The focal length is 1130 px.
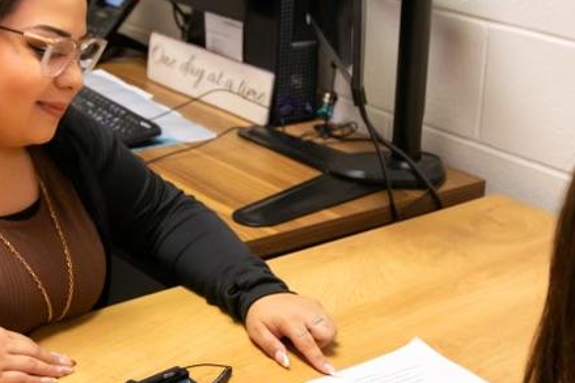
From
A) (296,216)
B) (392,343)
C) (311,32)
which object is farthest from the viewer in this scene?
(311,32)

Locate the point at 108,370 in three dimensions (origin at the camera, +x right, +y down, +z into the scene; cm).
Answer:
(-23, 23, 143)

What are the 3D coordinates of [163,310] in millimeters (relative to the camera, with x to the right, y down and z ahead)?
(-179, 171, 1616)

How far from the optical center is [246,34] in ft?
7.93

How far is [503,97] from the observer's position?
2.12m

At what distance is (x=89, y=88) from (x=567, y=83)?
1084mm

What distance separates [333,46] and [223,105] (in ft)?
1.41

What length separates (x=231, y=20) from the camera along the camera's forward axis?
245 cm

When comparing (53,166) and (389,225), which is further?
(389,225)

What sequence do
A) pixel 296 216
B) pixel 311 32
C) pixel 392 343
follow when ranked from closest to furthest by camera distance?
1. pixel 392 343
2. pixel 296 216
3. pixel 311 32

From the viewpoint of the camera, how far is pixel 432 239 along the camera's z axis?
1888 millimetres

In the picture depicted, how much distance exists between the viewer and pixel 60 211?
5.35 feet

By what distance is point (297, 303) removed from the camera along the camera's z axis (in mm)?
1539

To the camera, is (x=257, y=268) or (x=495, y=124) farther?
(x=495, y=124)

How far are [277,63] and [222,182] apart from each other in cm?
39

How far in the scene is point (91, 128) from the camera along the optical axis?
1.72 meters

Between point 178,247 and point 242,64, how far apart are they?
2.68 ft

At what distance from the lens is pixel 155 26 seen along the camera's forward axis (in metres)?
2.97

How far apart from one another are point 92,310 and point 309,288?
0.32 metres

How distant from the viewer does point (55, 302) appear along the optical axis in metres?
1.57

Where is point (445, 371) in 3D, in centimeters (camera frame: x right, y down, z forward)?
(21, 23, 147)

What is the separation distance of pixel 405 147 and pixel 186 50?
705 mm

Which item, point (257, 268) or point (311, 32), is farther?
point (311, 32)
